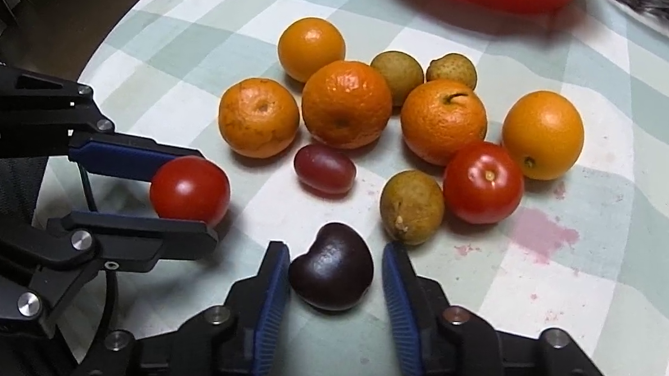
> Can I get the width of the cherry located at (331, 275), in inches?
Approximately 1.2 in.
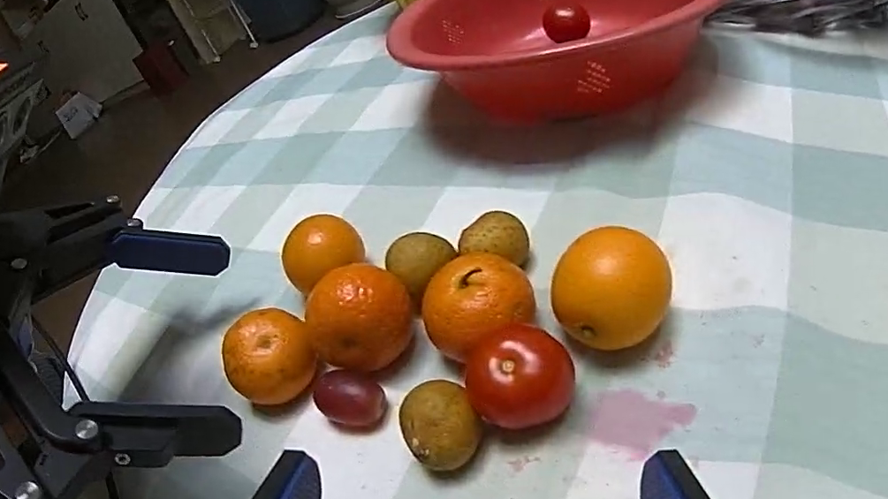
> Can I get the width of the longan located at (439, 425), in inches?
Approximately 0.9 in.
